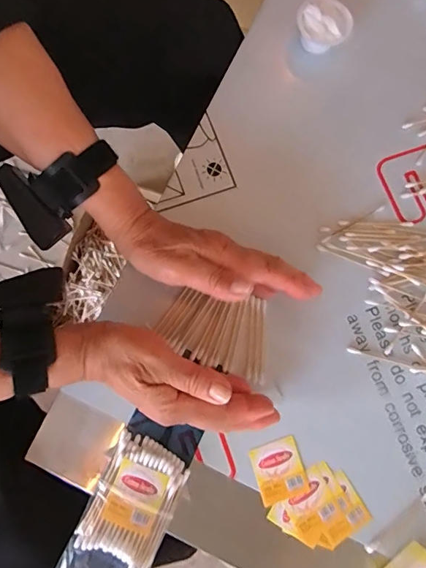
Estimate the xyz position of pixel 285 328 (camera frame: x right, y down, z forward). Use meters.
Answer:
(0.063, 0.037, 0.386)

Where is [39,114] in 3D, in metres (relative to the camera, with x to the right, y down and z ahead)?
(-0.121, -0.118, 0.283)

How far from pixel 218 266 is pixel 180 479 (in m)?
0.18

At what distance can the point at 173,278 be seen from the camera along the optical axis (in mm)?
313

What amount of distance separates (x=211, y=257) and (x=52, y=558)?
0.838ft

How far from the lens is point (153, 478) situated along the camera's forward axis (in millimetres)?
357

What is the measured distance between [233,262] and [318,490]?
0.20m

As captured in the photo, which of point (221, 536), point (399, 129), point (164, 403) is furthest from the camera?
point (399, 129)

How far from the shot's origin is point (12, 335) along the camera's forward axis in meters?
0.30

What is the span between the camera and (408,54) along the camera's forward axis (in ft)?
1.40

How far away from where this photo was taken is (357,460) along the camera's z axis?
1.254 ft

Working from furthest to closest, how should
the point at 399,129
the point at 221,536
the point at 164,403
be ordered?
1. the point at 399,129
2. the point at 221,536
3. the point at 164,403

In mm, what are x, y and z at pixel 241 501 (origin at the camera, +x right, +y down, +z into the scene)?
(22, 173, 372)

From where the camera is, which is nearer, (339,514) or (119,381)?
(119,381)

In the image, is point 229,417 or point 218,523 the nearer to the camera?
point 229,417

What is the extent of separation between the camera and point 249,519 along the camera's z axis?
1.214ft

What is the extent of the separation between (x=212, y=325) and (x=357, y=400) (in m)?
0.14

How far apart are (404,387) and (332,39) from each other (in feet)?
1.08

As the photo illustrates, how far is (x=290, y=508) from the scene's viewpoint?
0.37 meters

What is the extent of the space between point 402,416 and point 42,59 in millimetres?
405

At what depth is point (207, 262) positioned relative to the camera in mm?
313

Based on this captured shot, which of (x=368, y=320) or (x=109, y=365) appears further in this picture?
(x=368, y=320)

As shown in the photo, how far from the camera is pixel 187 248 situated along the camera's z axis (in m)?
0.31
